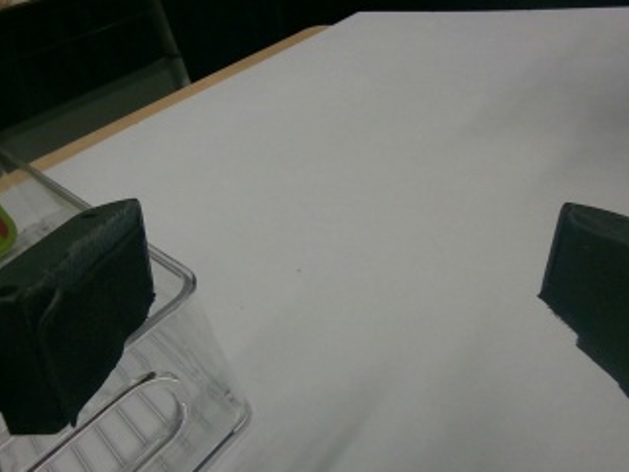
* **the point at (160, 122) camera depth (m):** 0.44
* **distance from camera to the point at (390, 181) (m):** 0.28
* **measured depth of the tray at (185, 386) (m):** 0.14
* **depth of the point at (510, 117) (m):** 0.32
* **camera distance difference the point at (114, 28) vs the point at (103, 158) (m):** 1.30
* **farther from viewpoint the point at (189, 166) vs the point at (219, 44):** point at (219, 44)
